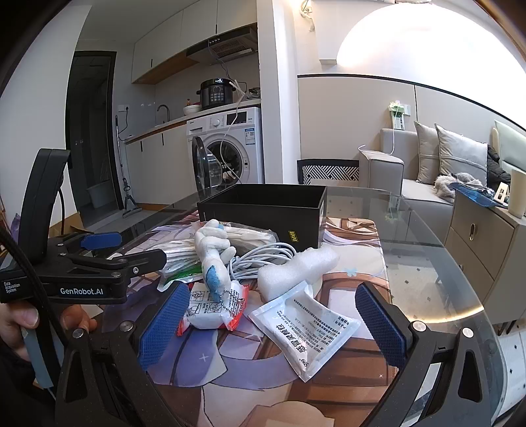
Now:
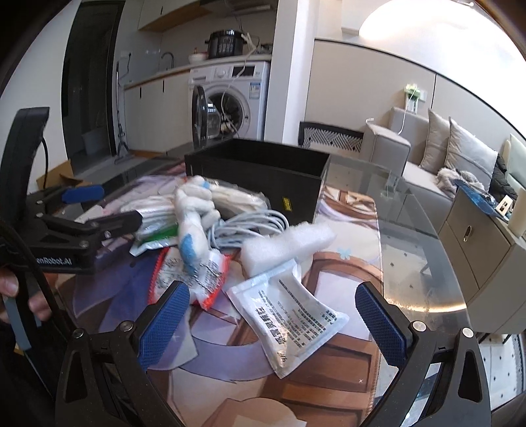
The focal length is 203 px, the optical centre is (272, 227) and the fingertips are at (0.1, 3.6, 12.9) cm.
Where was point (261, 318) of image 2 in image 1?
[281, 333]
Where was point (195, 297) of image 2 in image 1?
[221, 320]
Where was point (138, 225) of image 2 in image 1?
[163, 264]
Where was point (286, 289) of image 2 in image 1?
[301, 306]
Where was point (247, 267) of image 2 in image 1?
[264, 292]
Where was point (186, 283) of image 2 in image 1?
[212, 308]
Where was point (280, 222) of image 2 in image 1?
[289, 251]
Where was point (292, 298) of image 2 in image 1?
[307, 312]
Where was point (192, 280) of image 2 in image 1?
[218, 306]
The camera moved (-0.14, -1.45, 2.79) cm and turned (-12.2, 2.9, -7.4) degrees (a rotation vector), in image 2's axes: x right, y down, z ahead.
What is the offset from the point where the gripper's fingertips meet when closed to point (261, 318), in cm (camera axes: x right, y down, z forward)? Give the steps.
Match in image 1: (281, 333)
Lens distortion: too large to triangulate
Depth ≈ 14.5 cm
Right of the camera ≈ -0.9 cm
Down from the camera ≈ 7.0 cm
Offset = (right, down, depth) - fingertips = (-0.9, 7.0, 14.5) - (0.1, 3.6, 12.9) = (-1.0, 3.4, 1.6) cm
Between the fingers? no
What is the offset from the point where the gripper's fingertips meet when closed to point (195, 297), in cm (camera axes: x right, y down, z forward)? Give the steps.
Match in image 1: (221, 320)
Lens distortion: too large to triangulate
Depth ≈ 13.9 cm
Right of the camera ≈ -5.9 cm
Down from the camera ≈ 5.3 cm
Offset = (right, down, depth) - fingertips = (-5.9, 5.3, 13.9) - (0.1, 3.6, 12.9) = (-6.0, 1.7, 1.0) cm
Between the fingers? no
